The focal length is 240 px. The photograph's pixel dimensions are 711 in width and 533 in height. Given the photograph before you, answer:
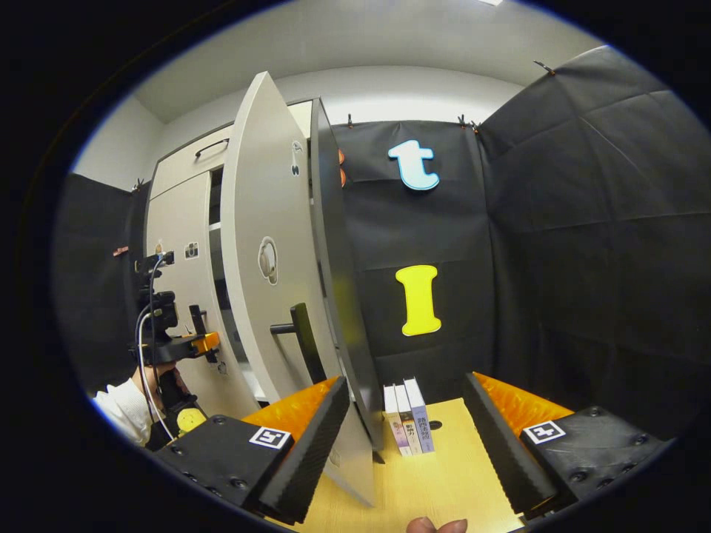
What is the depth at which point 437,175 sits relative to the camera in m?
0.91

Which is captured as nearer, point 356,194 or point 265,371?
point 265,371

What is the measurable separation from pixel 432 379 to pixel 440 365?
0.08 metres

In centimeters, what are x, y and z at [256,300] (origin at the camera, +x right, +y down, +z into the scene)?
(-8.8, 3.3, 19.4)

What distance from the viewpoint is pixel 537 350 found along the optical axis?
62.3 cm

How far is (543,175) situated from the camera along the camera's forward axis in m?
0.54

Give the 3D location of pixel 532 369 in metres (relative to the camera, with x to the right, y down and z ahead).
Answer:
(0.652, 0.455, 0.633)

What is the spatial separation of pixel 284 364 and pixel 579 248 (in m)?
0.74

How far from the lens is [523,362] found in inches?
27.38

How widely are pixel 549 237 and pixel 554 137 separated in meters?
0.39

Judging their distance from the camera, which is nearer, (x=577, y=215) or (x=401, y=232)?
(x=577, y=215)

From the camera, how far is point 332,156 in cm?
59.3

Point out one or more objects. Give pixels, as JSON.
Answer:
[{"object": "white sleeve", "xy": [121, 411]}, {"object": "pale wooden bench", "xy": [438, 474]}]

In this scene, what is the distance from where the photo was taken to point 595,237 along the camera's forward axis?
37.6 centimetres

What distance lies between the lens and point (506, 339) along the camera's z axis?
2.625 ft

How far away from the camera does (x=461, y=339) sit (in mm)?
884

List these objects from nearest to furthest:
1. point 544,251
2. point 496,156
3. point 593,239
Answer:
point 593,239, point 544,251, point 496,156

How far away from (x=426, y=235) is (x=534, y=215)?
0.43 m
